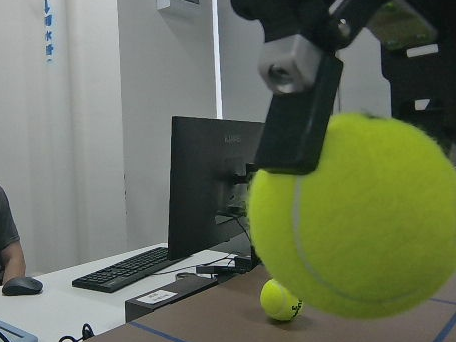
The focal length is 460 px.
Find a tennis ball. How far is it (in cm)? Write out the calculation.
Location: (363, 234)
Edges: (280, 281), (446, 158)
Span in the image = √((446 - 280)² + (281 - 158)²) = 207 px
Physical span ≈ 6.8 cm
Distance from the camera = focal length × physical span / span in the image = 460 × 6.8 / 207 = 15.1 cm
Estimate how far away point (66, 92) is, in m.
2.518
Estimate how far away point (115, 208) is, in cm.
240.5
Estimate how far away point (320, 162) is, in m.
0.148
